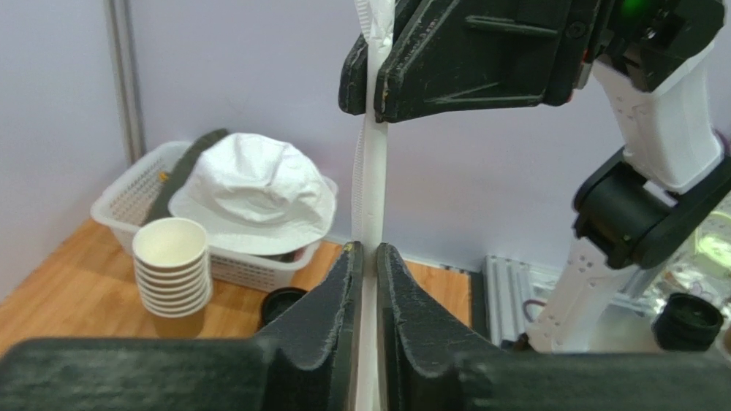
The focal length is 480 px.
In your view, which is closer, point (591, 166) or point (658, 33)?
point (658, 33)

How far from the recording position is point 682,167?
396mm

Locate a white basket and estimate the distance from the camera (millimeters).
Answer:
(134,204), 823 millimeters

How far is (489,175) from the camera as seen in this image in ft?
2.827

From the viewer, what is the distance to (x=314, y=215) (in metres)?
0.758

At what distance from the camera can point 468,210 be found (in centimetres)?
90.9

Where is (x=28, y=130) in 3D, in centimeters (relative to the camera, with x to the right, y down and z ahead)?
(-47.6, -10.7, 66.9)

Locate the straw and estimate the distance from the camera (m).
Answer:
[372, 171], 0.137 m

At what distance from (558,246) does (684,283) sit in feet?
0.751

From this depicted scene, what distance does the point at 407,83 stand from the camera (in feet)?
0.432

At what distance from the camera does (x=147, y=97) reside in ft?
2.893

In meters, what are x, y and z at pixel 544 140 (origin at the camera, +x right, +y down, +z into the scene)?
(0.308, -0.112, 0.811)

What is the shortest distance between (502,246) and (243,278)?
51.1cm

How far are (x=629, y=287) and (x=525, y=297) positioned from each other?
227mm

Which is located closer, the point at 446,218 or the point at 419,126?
the point at 419,126

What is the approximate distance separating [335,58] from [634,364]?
0.803m

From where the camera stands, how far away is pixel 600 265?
485 mm

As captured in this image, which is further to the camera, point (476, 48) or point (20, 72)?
point (20, 72)

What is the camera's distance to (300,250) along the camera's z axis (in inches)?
29.71
